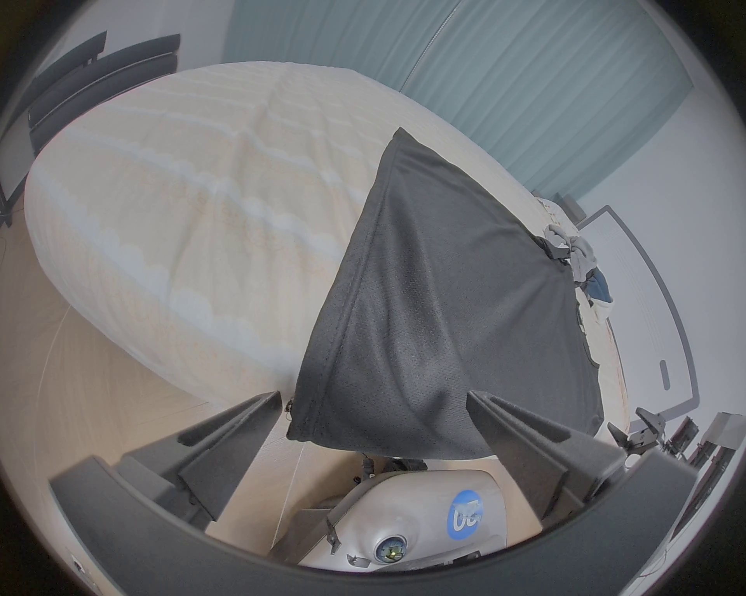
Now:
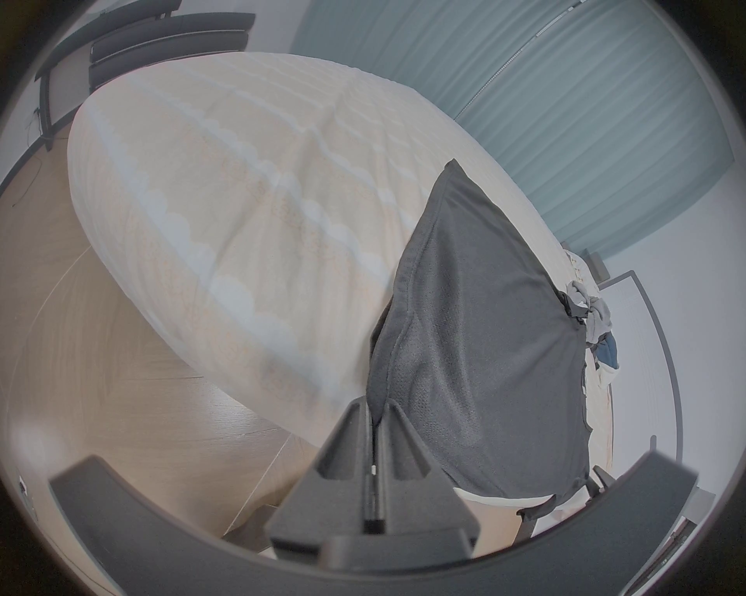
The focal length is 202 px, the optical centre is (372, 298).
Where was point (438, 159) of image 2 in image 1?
[384, 130]
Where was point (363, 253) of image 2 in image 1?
[313, 235]
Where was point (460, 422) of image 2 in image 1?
[450, 383]
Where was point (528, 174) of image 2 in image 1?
[486, 130]
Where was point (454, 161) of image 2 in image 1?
[400, 129]
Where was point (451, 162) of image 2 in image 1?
[398, 131]
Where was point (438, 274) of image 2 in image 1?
[397, 239]
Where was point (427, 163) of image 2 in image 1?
[372, 136]
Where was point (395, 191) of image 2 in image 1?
[339, 169]
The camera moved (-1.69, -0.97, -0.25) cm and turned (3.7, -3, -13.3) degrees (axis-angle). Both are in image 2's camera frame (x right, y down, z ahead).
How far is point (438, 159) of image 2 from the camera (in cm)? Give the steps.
Same point in image 1: (384, 130)
Lens distortion: too large to triangulate
Depth ~ 30.2 cm
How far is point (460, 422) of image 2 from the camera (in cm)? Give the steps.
Same point in image 1: (450, 383)
Lens distortion: too large to triangulate
Depth ~ 11.3 cm
